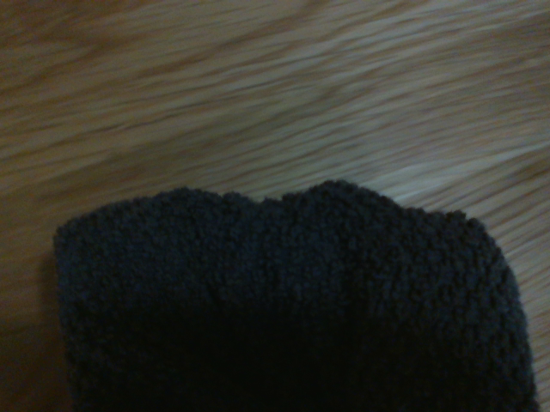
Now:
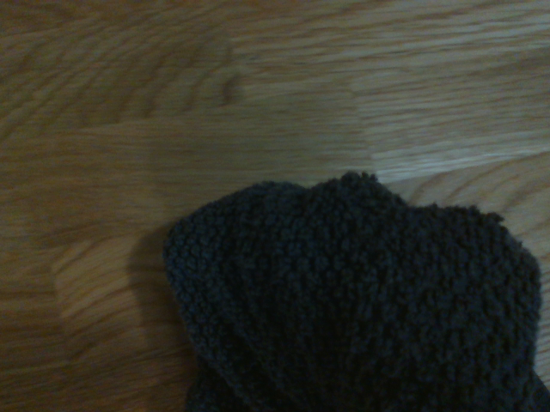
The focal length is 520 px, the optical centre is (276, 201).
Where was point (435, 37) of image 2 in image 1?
[140, 103]
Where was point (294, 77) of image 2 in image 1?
out of view
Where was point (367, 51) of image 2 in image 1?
[48, 134]
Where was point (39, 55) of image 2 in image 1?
out of view
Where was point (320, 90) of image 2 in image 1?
out of view
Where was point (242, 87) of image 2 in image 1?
out of view
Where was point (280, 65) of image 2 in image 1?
out of view
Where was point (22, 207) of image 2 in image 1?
out of view
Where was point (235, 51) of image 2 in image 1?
out of view
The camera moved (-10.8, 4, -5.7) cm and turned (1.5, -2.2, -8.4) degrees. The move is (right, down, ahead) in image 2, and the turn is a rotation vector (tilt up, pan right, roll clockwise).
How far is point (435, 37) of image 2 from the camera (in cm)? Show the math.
In image 1: (140, 103)
Lens distortion: small
Corrected for the turn = (140, 103) rotated by (-1.5, 2.2, 8.4) degrees = (176, 101)
Disparity in x = 176 - 435 = -259 px
Pixels from centre = 176 - 276 = -100 px
Depth = (focal length * move right - pixels from centre * move ahead) / disparity = (520 * (-10.8) - (-100) * (-5.7)) / (-259) = (-5616 - 570) / (-259) = -6186 / (-259) = 23.9 cm
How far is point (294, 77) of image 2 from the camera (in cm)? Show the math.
In image 1: out of view, so can't triangulate
Depth by eye: about 23.5 cm
